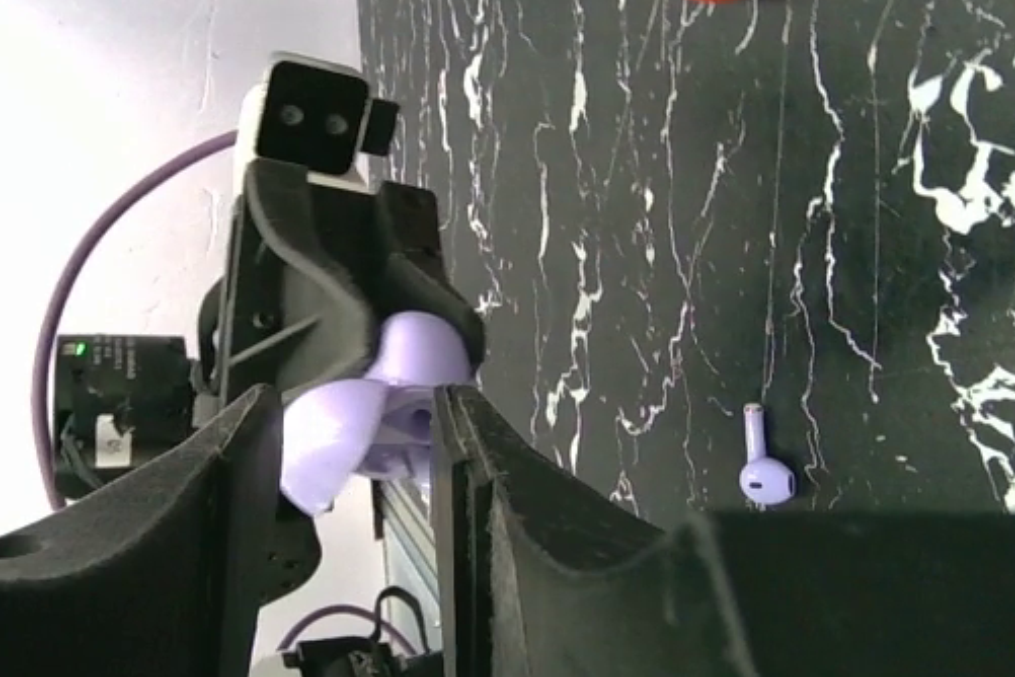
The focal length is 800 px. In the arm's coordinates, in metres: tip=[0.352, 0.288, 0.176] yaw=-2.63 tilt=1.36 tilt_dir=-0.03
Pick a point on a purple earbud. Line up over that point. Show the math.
Purple earbud: at (768, 483)
Going straight down, the gripper lands at: (993, 322)
Error right in the image ~ -0.050 m
Error up in the image ~ -0.075 m
Image right, in the arm's axes = (cos(yaw), sin(yaw)) = (cos(-2.63), sin(-2.63)) = (-0.872, -0.490)
Image up, in the arm's axes = (-sin(yaw), cos(yaw)) = (0.490, -0.872)
Move = error right * image right + error up * image up = -0.050 * (-0.872, -0.490) + (-0.075) * (0.490, -0.872) = (0.007, 0.090) m
Target = tip + move = (0.352, 0.288) + (0.007, 0.090) = (0.359, 0.378) m
Distance to move = sqrt(0.007**2 + 0.090**2) = 0.090 m
Lined up to begin with (within 0.02 m)? 0.090 >= 0.02, so no
